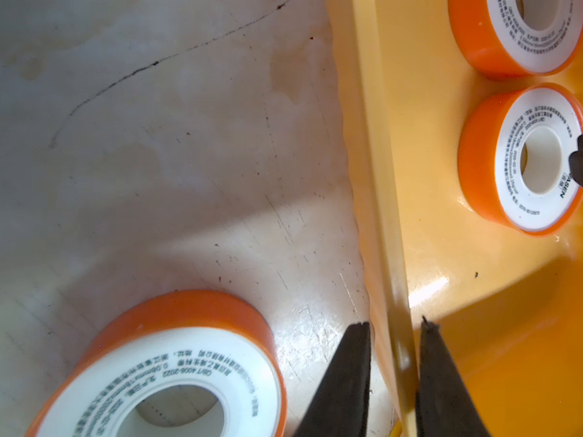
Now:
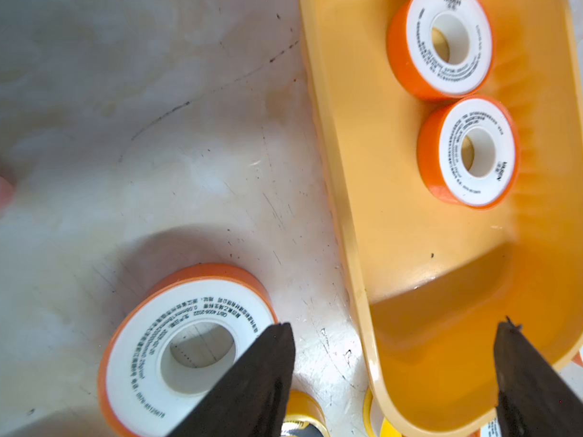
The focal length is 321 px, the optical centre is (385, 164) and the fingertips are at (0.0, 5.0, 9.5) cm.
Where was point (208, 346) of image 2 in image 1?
[188, 398]
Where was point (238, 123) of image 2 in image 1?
[230, 97]
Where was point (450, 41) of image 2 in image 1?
out of view
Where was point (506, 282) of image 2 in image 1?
[558, 308]
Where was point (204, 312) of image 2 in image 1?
[178, 372]
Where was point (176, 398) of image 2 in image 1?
out of view
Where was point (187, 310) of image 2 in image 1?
[153, 370]
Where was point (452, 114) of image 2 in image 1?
[516, 106]
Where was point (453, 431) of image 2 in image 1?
out of view
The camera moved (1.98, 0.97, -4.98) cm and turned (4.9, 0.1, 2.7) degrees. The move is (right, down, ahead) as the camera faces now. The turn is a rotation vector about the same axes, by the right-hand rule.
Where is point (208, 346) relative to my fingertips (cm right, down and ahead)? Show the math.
In image 1: (188, 398)
Lens distortion: small
Without the rotation = (188, 398) rotated by (-4.9, -0.1, -2.7) degrees = (186, 453)
Parallax in y = 453 − 346 = 107 px
Pixels from centre = 453 − 164 = 289 px
Depth = (focal length × move down − pixels from centre × move ahead) / parallax = (321 × 0.97 − 289 × (-4.98)) / 107 = (311.37 − (-1439.22)) / 107 = 1750.59 / 107 = 16.4 cm
Right of the camera ≈ -9.1 cm
Down from the camera ≈ 8.8 cm
Offset = (right, down, depth) − fingertips = (-9.1, 8.8, 16.4) − (0.0, 5.0, 9.5) = (-9.1, 3.8, 6.9) cm
If I closed now, would that point be between the fingertips? no
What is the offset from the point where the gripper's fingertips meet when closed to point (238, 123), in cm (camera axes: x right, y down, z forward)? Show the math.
In image 1: (230, 97)
Lens distortion: small
Without the rotation = (230, 97) rotated by (-4.9, -0.1, -2.7) degrees = (229, 132)
Parallax in x = 229 − 238 = -9 px, too small to triangulate
Depth ≈ 17.1 cm
Right of the camera ≈ -7.9 cm
Down from the camera ≈ -2.0 cm
Offset = (right, down, depth) − fingertips = (-7.9, -2.0, 17.1) − (0.0, 5.0, 9.5) = (-7.9, -7.0, 7.6) cm
If I closed now, would that point be between the fingertips? no
